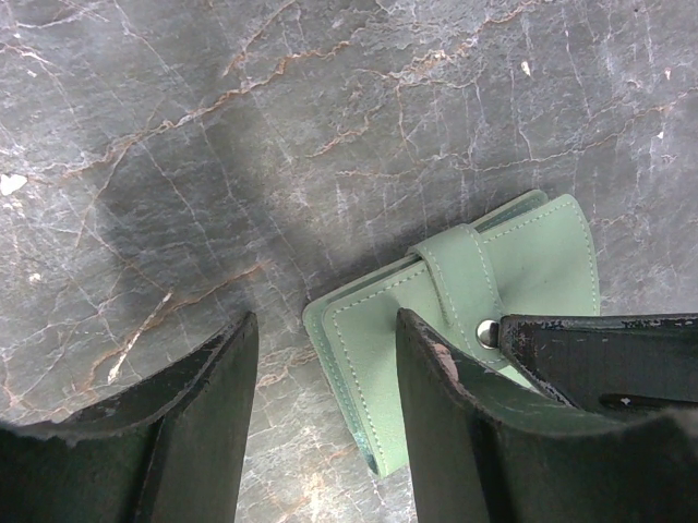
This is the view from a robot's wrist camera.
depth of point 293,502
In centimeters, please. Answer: Roughly 17.9 cm from the viewpoint.
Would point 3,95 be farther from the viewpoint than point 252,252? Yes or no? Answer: no
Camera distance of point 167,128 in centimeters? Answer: About 12.5 cm.
